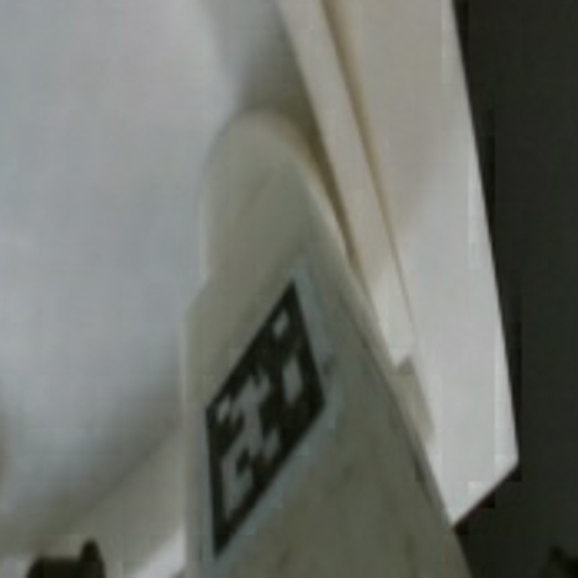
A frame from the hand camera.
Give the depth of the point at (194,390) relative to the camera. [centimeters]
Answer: About 9.6 cm
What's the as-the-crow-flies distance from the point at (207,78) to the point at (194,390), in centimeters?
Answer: About 5.2 cm
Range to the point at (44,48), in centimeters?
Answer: About 12.1 cm
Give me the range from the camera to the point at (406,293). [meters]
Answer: About 0.124 m
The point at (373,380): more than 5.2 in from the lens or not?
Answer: No
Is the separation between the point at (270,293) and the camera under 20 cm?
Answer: Yes
